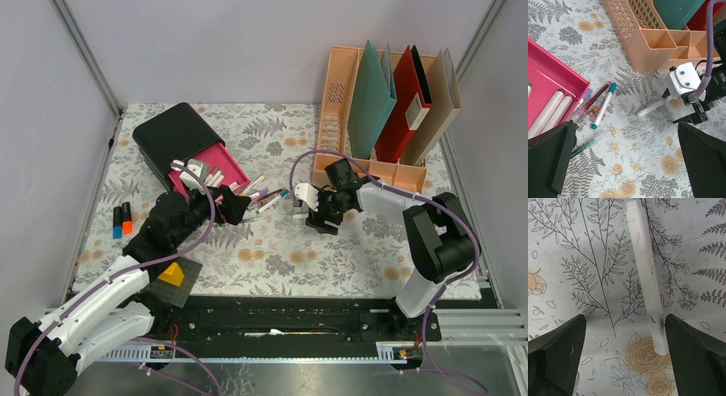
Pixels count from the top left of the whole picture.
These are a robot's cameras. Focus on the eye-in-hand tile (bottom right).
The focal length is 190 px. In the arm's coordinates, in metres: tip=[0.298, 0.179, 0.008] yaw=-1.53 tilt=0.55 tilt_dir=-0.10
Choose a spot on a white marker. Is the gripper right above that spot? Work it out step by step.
White marker: at (646, 272)
Going straight down, the gripper lands at: (624, 314)
Gap right in the picture ≈ 0.016 m
Gap up in the picture ≈ 0.037 m
Picture right, in the arm's axes = (cos(yaw), sin(yaw)) = (cos(-1.53), sin(-1.53)) = (0.041, -0.999)
Picture up, in the arm's axes = (-sin(yaw), cos(yaw)) = (0.999, 0.041)
Move = gap right × picture right + gap up × picture up = 0.016 × (0.041, -0.999) + 0.037 × (0.999, 0.041) = (0.038, -0.014) m
New position = tip + move = (0.298, 0.179) + (0.038, -0.014) = (0.336, 0.165) m
Length of the move = √(0.038² + (-0.014)²) = 0.040 m
Lined up (within 0.02 m)? 0.040 ≥ 0.02, so no
